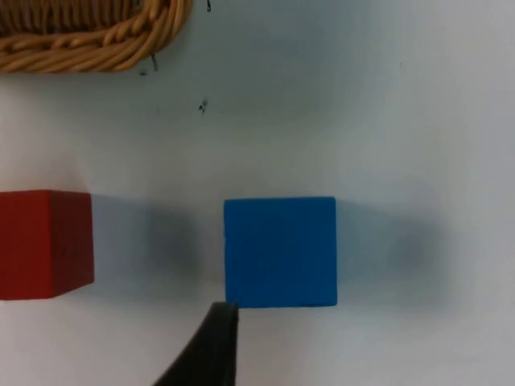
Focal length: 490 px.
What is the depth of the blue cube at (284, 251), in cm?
21.8
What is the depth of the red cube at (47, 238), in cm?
22.0
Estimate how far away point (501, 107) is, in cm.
26.1
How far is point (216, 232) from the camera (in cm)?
26.8
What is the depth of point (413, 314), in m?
0.263
